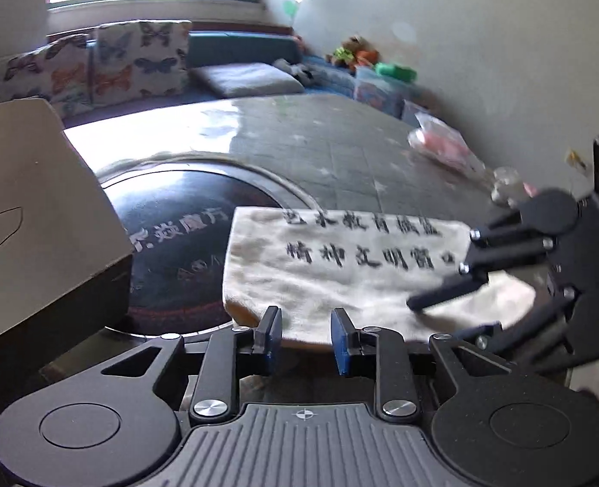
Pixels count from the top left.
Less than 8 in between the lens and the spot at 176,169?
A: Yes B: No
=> B: No
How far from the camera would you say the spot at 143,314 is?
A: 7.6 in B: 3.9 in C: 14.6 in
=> A: 7.6 in
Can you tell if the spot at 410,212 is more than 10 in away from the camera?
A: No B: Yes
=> B: Yes
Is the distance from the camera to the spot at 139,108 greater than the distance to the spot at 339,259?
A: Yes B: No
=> A: Yes
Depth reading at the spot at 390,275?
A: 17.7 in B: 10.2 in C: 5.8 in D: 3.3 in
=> B: 10.2 in
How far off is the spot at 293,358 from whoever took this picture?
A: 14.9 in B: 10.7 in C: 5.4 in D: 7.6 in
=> D: 7.6 in
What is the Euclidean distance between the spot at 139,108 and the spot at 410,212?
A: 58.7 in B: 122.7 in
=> A: 58.7 in
